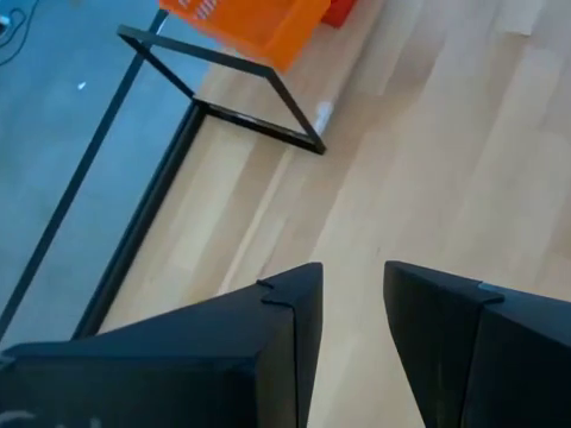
| estimated 3D distance, point (546, 74) to point (41, 57) (centimeters) | 225 |
| point (110, 133) distance to camera (centimeters) | 171 |
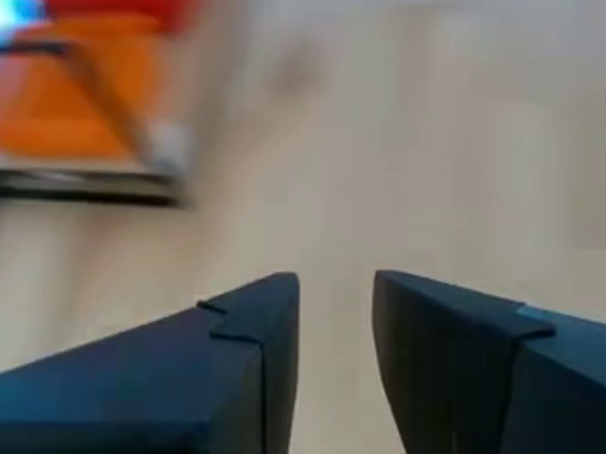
| estimated 3D distance, point (335, 217) to point (392, 225) (centimeters) | 4 |
| point (462, 348) distance to camera (centimeters) | 8 |
